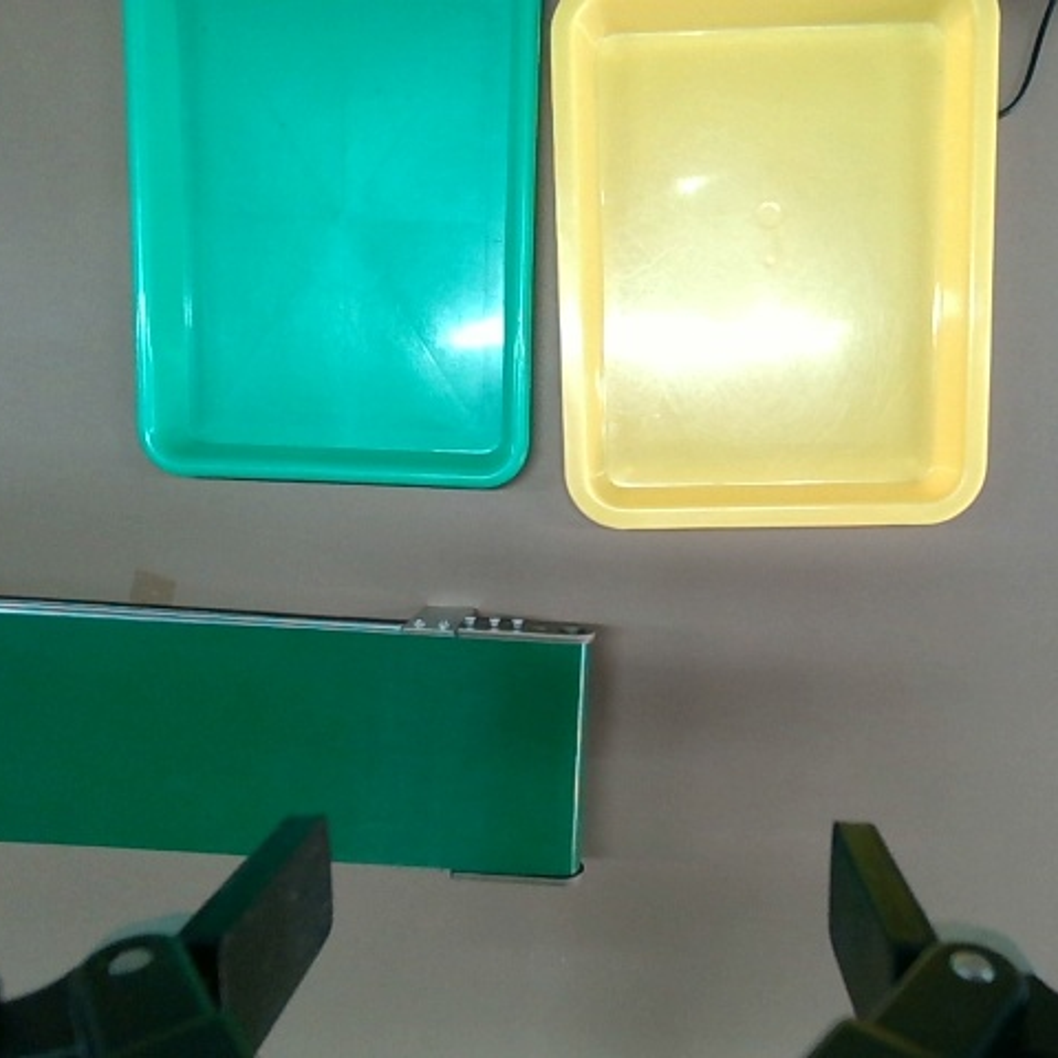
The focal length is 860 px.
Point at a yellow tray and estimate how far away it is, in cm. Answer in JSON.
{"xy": [779, 164], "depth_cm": 53.8}
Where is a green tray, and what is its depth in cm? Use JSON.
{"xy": [333, 153], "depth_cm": 54.5}
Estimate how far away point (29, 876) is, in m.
0.61
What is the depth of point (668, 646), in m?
0.58
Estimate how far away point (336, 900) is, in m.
0.61
